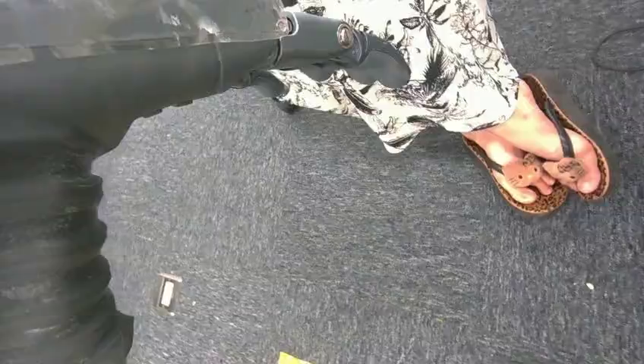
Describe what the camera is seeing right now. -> A black gripper is over a dark grey carpet, with a person in black-and-white patterned clothing and flip-flops at the upper right and a few small bits on the floor.
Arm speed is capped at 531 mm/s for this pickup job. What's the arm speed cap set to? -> 531 mm/s
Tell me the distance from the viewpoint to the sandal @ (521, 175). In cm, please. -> 43.4
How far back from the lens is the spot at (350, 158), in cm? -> 71.2
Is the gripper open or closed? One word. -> Open
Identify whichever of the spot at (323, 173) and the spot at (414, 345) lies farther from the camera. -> spot at (323, 173)
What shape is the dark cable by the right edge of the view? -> It's a curved loop.
